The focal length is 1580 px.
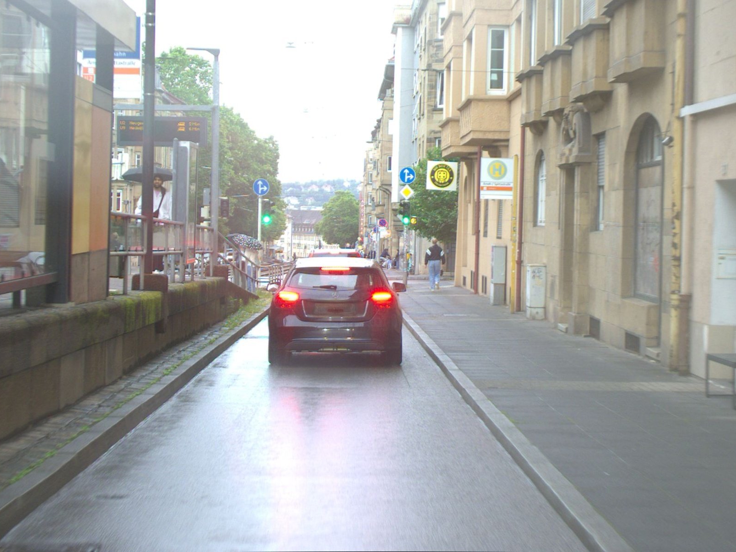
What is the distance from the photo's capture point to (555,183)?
3404cm

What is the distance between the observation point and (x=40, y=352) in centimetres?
1111

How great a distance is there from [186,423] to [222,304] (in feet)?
43.2

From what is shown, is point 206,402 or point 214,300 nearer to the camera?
point 206,402

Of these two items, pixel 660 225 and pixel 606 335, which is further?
pixel 606 335

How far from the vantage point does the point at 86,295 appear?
13.8 m

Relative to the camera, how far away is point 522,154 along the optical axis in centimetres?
3992

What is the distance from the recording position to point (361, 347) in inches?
785

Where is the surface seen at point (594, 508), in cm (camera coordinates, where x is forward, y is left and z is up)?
(890, -128, -131)

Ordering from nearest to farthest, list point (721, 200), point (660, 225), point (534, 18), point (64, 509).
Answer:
point (64, 509) → point (721, 200) → point (660, 225) → point (534, 18)

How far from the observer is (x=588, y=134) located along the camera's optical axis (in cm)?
2705

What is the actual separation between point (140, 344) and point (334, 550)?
9024mm

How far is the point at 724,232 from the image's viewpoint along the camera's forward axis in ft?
57.8

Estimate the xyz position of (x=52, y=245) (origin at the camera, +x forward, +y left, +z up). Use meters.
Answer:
(13.72, 2.75, 0.26)

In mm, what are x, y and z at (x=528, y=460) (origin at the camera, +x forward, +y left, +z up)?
(11382, -1160, -1320)

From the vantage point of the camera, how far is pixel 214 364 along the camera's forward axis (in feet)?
64.5

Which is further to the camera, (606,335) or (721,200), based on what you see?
(606,335)

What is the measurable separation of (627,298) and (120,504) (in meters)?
15.1

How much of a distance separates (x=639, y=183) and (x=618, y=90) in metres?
1.80

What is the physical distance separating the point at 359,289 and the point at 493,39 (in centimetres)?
2073

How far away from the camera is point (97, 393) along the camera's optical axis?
14.2 m

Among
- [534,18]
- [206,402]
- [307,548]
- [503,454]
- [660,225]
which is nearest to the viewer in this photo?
[307,548]

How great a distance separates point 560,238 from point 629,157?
26.8 feet
